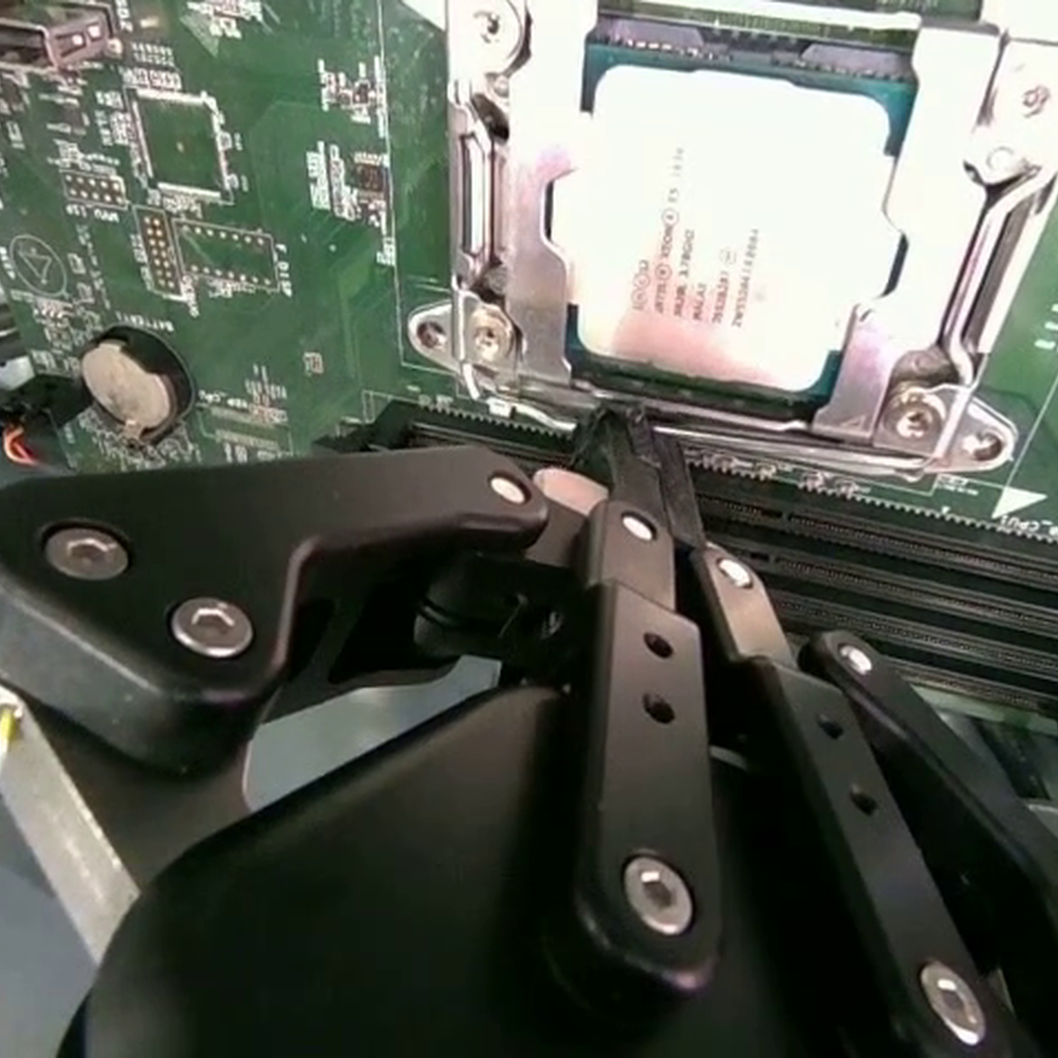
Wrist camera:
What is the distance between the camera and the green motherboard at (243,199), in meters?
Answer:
0.152 m
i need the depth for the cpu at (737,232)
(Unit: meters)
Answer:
0.124 m
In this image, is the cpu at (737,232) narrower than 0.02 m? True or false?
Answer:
false
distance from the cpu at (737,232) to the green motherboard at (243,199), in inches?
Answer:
3.4 in
